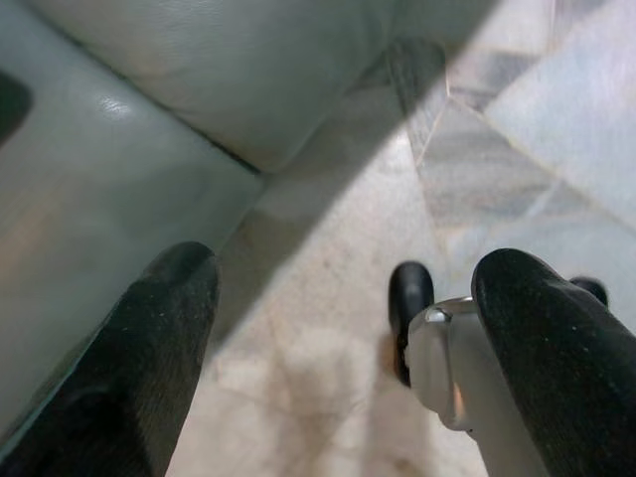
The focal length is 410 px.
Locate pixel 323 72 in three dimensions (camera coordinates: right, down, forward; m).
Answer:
(0.002, -0.117, 0.281)

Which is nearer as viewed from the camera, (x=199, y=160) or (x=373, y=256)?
(x=199, y=160)

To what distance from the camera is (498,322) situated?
0.289 feet

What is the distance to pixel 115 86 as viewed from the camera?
0.23 m

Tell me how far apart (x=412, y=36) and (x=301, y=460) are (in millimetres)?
717

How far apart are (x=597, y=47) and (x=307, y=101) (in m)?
0.57

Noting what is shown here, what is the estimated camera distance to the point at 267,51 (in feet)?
0.80

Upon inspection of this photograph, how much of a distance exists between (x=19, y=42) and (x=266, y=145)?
0.15 m

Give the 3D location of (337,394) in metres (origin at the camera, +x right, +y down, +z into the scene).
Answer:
(0.028, 0.253, 0.659)

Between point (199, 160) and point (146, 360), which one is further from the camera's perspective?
point (199, 160)

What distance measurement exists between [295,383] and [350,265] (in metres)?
0.21

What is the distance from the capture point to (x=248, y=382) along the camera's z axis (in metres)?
0.68

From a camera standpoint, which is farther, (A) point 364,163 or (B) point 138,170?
(A) point 364,163

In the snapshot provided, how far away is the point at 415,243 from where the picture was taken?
0.64 m

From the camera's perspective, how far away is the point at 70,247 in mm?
248

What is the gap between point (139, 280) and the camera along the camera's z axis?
8.4cm

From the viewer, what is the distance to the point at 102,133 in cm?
23.5

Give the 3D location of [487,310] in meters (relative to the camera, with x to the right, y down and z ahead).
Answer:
(0.039, 0.017, 0.094)

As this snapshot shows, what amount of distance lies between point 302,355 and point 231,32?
0.53m

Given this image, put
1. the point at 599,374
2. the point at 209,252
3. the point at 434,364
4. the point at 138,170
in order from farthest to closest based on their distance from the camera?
the point at 434,364
the point at 138,170
the point at 209,252
the point at 599,374

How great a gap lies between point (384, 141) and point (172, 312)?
1.997 ft

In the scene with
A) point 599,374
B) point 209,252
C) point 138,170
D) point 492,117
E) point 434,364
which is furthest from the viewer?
point 492,117

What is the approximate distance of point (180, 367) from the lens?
0.08 m
